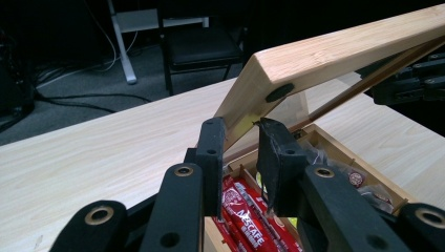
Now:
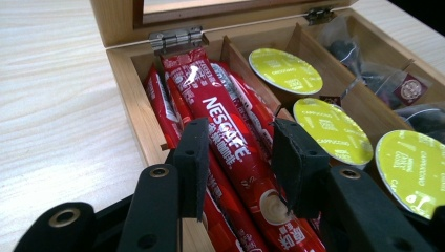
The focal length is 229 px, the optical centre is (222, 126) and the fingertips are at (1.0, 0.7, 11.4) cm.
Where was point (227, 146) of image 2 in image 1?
[253, 238]
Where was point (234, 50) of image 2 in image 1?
[247, 173]
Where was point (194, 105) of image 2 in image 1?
[233, 215]
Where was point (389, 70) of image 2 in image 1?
[343, 165]
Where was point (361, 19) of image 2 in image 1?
[320, 131]
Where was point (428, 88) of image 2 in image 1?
[366, 177]
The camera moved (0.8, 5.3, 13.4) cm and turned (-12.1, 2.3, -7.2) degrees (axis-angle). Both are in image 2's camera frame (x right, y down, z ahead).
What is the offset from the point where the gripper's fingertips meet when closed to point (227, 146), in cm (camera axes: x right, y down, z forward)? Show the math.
Same point in image 1: (253, 238)
Lens distortion: small
With the camera's turn undone = (253, 238) rotated by (12.1, -2.3, 7.2) degrees = (231, 185)
Parallax in y = 185 − 146 = 39 px
Pixels from centre = 185 − 126 = 59 px
Depth = (focal length × move down − pixels from centre × move ahead) ÷ parallax = (229 × 5.3 − 59 × 13.4) ÷ 39 = (1213.7 − 790.6) ÷ 39 = 423.1 ÷ 39 = 10.8 cm
Right of the camera = (x − centre x) × depth ÷ focal length = (227 − 222) × 10.8 ÷ 229 = 0.2 cm
Down from the camera = (y − centre y) × depth ÷ focal length = (146 − 126) × 10.8 ÷ 229 = 0.9 cm
From the fingertips = (right, down, depth) − fingertips = (0.2, 0.9, 10.8) − (1.0, 0.7, 11.4) = (-0.8, 0.2, -0.6) cm
Between the fingers? yes
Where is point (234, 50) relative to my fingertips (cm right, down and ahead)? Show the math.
Same point in image 1: (247, 173)
Lens distortion: small
With the camera's turn undone = (247, 173) rotated by (12.1, -2.3, 7.2) degrees = (234, 126)
Parallax in y = 126 − 50 = 76 px
Pixels from centre = 126 − 126 = 0 px
Depth = (focal length × move down − pixels from centre × move ahead) ÷ parallax = (229 × 5.3 − 0 × 13.4) ÷ 76 = (1213.7 − 0) ÷ 76 = 1213.7 ÷ 76 = 16.0 cm
Right of the camera = (x − centre x) × depth ÷ focal length = (234 − 222) × 16.0 ÷ 229 = 0.8 cm
Down from the camera = (y − centre y) × depth ÷ focal length = (50 − 126) × 16.0 ÷ 229 = -5.3 cm
From the fingertips = (right, down, depth) − fingertips = (0.8, -5.3, 16.0) − (1.0, 0.7, 11.4) = (-0.2, -6.0, 4.6) cm
Between the fingers? no
